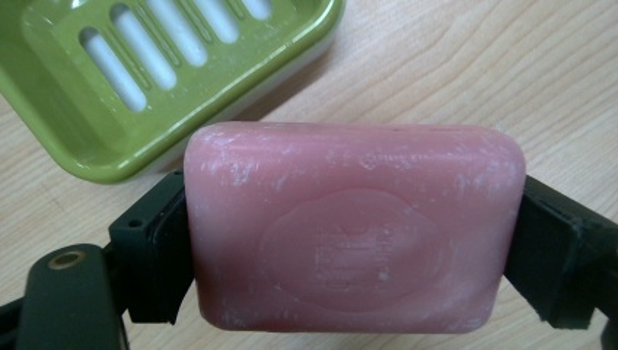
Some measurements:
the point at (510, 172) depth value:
6.8cm.
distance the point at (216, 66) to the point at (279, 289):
10.5cm.
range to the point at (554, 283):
6.6cm.
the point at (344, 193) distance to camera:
6.8cm.
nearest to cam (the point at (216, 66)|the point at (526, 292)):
The point at (526, 292).
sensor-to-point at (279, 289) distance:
7.6cm.
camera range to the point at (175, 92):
14.2cm.
